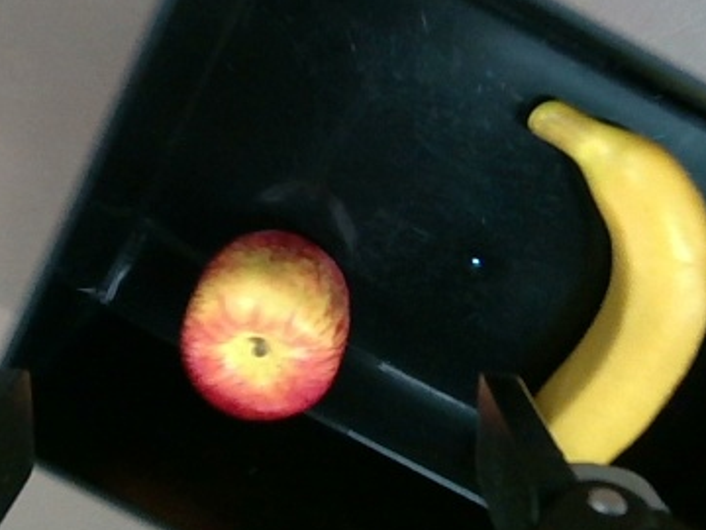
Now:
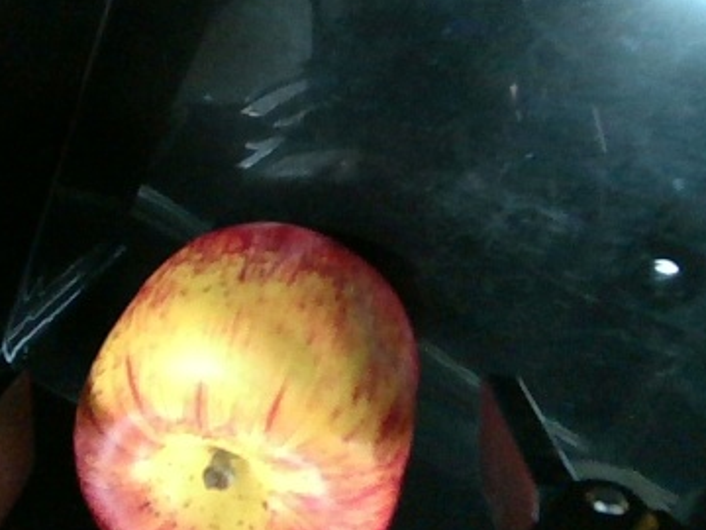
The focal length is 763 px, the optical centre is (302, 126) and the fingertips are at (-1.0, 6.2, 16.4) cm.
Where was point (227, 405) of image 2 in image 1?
[268, 317]
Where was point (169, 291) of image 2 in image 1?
[237, 264]
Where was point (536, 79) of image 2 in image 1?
[417, 165]
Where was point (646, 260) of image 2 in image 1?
[467, 258]
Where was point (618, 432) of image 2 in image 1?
[449, 345]
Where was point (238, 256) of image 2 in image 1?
[266, 248]
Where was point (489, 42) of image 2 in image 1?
[395, 144]
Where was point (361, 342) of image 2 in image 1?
[327, 291]
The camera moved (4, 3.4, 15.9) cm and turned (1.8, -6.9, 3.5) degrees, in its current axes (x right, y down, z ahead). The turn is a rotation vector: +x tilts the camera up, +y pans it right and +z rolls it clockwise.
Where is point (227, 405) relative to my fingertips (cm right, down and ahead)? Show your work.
Match in image 1: (268, 317)
Lens distortion: small
Without the rotation = (268, 317) rotated by (-1.8, 6.9, -3.5) degrees = (373, 342)
Shift in x = 373 - 227 = 146 px
Pixels from centre = 373 - 302 = 71 px
Depth = (focal length * move right - pixels from centre * move ahead) / shift = (763 * 4 - 71 * 15.9) / 146 = (3052 - 1128.9) / 146 = 1923.1 / 146 = 13.2 cm
Right of the camera = (x - centre x) * depth / focal length = (227 - 302) * 13.2 / 763 = -1.3 cm
Down from the camera = (y - centre y) * depth / focal length = (405 - 126) * 13.2 / 763 = 4.8 cm
Offset = (right, down, depth) - fingertips = (-1.3, 4.8, 13.2) - (-1.0, 6.2, 16.4) = (-0.3, -1.4, -3.2) cm
Between the fingers? maybe
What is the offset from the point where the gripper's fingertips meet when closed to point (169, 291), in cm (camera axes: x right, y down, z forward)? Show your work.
Match in image 1: (237, 264)
Lens distortion: small
Without the rotation = (237, 264) rotated by (-1.8, 6.9, -3.5) degrees = (338, 289)
Shift in x = 338 - 169 = 169 px
Pixels from centre = 338 - 302 = 36 px
Depth = (focal length * move right - pixels from centre * move ahead) / shift = (763 * 4 - 36 * 15.9) / 169 = (3052 - 572.4) / 169 = 2479.6 / 169 = 14.7 cm
Right of the camera = (x - centre x) * depth / focal length = (169 - 302) * 14.7 / 763 = -2.6 cm
Down from the camera = (y - centre y) * depth / focal length = (291 - 126) * 14.7 / 763 = 3.2 cm
Offset = (right, down, depth) - fingertips = (-2.6, 3.2, 14.7) - (-1.0, 6.2, 16.4) = (-1.6, -3.0, -1.7) cm
Between the fingers? no
